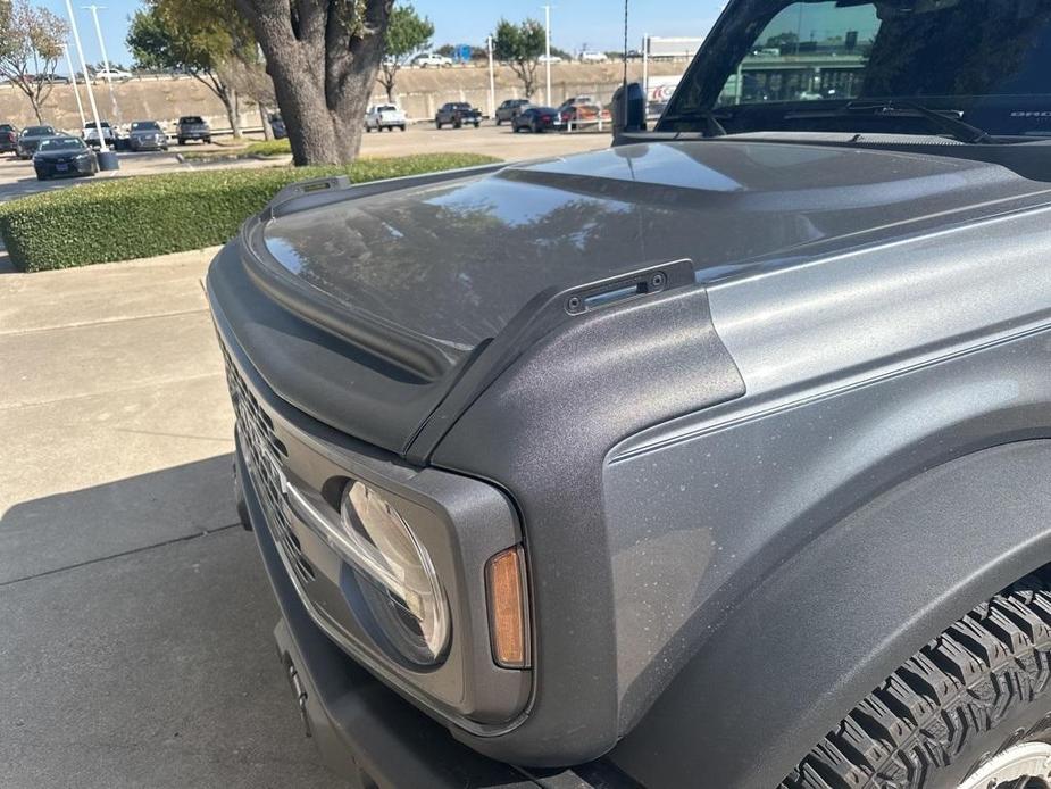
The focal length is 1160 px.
> The amber turn signal light — how long is it in feet?
0.4 ft.
> I'm curious how long the suv hood located at [526, 243] is. Answer in feet.
4.0 ft.
> Check whether the width of the amber turn signal light is under 0.3 ft. Return a boolean.
True
> I'm trying to figure out if the amber turn signal light or the suv hood located at [526, 243] is closer to the camera. Which?
The amber turn signal light.
> what's the real distance the suv hood located at [526, 243] to the amber turn signal light located at [508, 608]
Answer in feet.
2.1 ft.
